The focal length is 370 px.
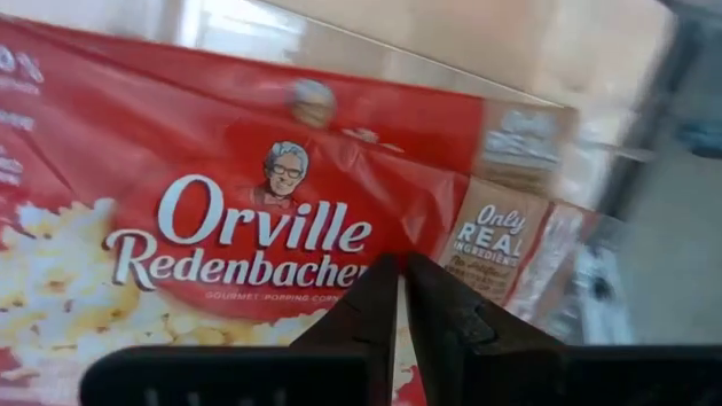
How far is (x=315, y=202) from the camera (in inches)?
4.03

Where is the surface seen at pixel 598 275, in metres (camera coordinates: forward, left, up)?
(0.138, -0.090, -0.027)

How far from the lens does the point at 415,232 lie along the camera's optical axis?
4.37 inches

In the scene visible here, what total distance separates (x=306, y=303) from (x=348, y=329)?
0.048 m

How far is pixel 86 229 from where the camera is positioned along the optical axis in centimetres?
9.5

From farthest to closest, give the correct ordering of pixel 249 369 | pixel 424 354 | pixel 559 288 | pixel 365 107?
1. pixel 559 288
2. pixel 365 107
3. pixel 424 354
4. pixel 249 369

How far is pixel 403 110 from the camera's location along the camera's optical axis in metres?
0.108

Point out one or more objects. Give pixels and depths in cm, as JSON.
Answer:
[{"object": "red bag", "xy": [225, 215], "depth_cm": 9.9}]

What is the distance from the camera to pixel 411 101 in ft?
0.355

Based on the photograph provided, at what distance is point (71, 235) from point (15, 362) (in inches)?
1.57

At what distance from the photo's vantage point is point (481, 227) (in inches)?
4.60

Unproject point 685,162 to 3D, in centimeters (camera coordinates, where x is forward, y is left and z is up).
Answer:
(14.9, -13.3, 1.7)

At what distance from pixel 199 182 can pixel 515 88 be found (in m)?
0.109

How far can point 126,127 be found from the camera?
9.2 cm

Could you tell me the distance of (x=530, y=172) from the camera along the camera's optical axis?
12.8 cm

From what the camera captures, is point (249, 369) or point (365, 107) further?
point (365, 107)

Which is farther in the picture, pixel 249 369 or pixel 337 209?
pixel 337 209
